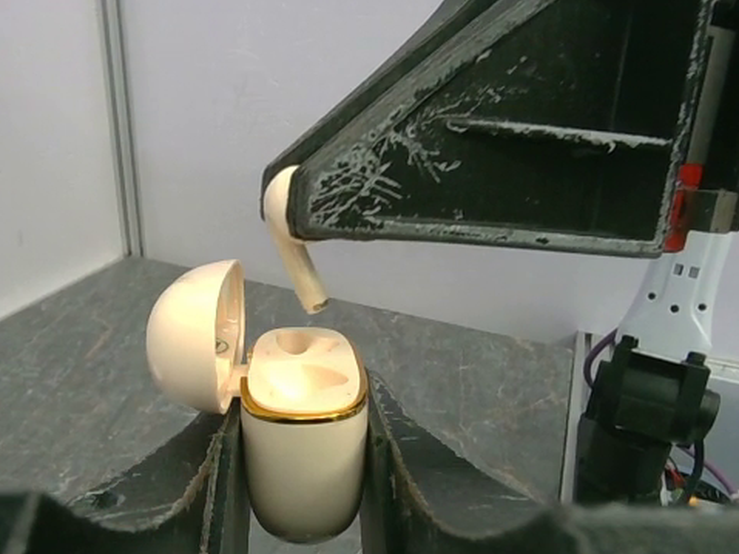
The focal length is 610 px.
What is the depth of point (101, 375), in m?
0.69
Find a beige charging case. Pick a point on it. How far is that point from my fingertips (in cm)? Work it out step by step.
Where the fingertips would meet: pixel (309, 387), depth ≈ 14.9 cm
Beige charging case: pixel (301, 385), depth ≈ 10.5 cm
Ahead = object depth - fingertip depth = 10.5 - 14.9 = -4.4 cm
Right of the fingertips ≈ -0.1 cm
Down from the fingertips ≈ -0.6 cm
Total distance = √(ahead² + right² + down²) = √((-4.4)² + (-0.1)² + (-0.6)²) = 4.4 cm
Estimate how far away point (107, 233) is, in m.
1.00
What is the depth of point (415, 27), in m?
0.74
